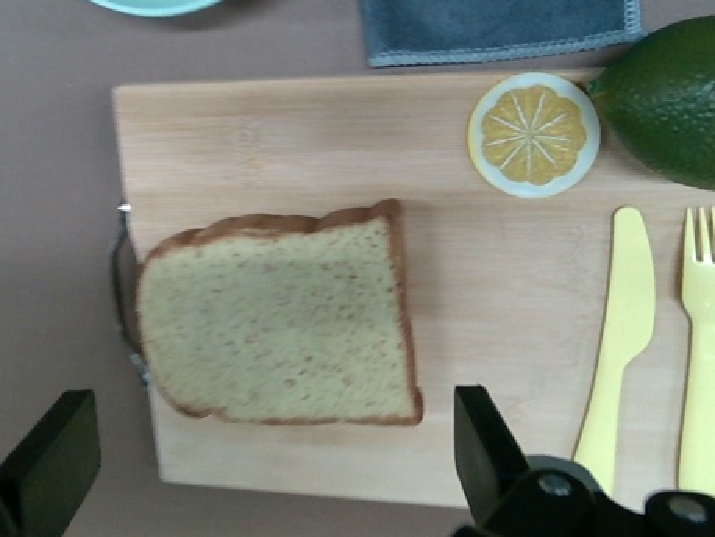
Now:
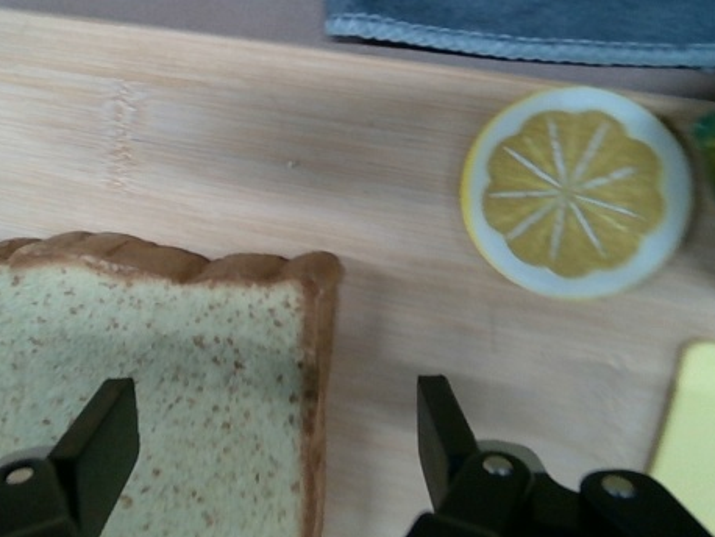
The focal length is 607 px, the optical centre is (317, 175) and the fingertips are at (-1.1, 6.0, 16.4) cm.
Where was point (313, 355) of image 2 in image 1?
[399, 259]
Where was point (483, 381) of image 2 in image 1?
[501, 259]
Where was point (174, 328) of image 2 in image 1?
[308, 262]
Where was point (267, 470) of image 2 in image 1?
[380, 340]
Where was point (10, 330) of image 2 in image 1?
[198, 287]
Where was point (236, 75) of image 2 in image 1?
[318, 100]
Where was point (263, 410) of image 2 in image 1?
[372, 301]
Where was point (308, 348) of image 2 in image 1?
[395, 256]
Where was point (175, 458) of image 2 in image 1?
[319, 346]
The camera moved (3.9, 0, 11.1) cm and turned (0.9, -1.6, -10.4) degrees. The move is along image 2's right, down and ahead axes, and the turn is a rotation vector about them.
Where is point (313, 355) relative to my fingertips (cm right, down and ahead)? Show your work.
Match in image 1: (399, 259)
Lens distortion: small
Without the rotation = (399, 259) rotated by (-0.9, 1.6, 10.4) degrees = (399, 284)
Disparity in x = 399 − 313 = 86 px
Pixels from centre = 399 − 317 = 82 px
Depth = (focal length × move right − pixels from centre × move ahead) ÷ disparity = (607 × 3.9 − 82 × 11.1) ÷ 86 = (2367.3 − 910.2) ÷ 86 = 1457.1 ÷ 86 = 16.9 cm
Right of the camera = (x − centre x) × depth ÷ focal length = (313 − 317) × 16.9 ÷ 607 = -0.1 cm
Down from the camera = (y − centre y) × depth ÷ focal length = (355 − 175) × 16.9 ÷ 607 = 5.0 cm
Offset = (right, down, depth) − fingertips = (-0.1, 5.0, 16.9) − (-1.1, 6.0, 16.4) = (1.0, -1.0, 0.5) cm
Between the fingers? maybe
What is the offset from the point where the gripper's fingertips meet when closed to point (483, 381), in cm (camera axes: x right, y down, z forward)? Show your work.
Match in image 1: (501, 259)
Lens distortion: small
Without the rotation = (501, 259) rotated by (-0.9, 1.6, 10.4) degrees = (501, 303)
Disparity in y = 303 − 381 = -78 px
Pixels from centre = 303 − 175 = 128 px
Depth = (focal length × move down − pixels from centre × move ahead) ÷ disparity = (607 × 0 − 128 × 11.1) ÷ (-78) = (0 − 1420.8) ÷ (-78) = -1420.8 ÷ (-78) = 18.2 cm
Right of the camera = (x − centre x) × depth ÷ focal length = (483 − 317) × 18.2 ÷ 607 = 5.0 cm
Down from the camera = (y − centre y) × depth ÷ focal length = (381 − 175) × 18.2 ÷ 607 = 6.2 cm
Offset = (right, down, depth) − fingertips = (5.0, 6.2, 18.2) − (-1.1, 6.0, 16.4) = (6.1, 0.2, 1.8) cm
Between the fingers? no
